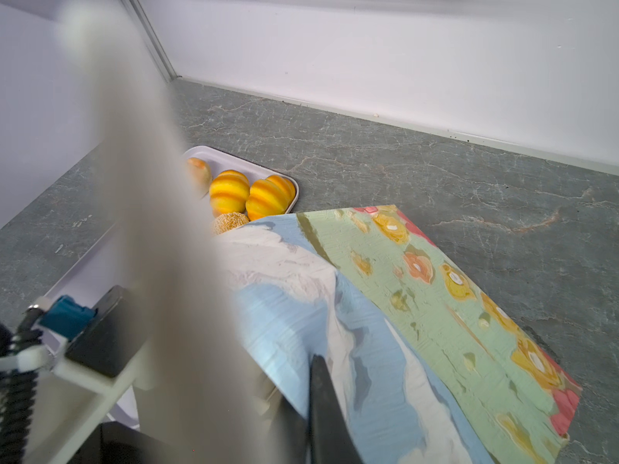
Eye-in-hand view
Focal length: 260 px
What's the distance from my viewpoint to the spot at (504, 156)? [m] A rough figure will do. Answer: around 0.44 m
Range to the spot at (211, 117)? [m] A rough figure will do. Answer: around 0.60 m
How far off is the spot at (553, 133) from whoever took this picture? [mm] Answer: around 428 mm
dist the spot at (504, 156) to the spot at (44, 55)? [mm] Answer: around 915 mm
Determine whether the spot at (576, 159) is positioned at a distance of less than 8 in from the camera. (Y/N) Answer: N
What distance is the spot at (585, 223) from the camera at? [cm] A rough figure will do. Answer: around 37 cm
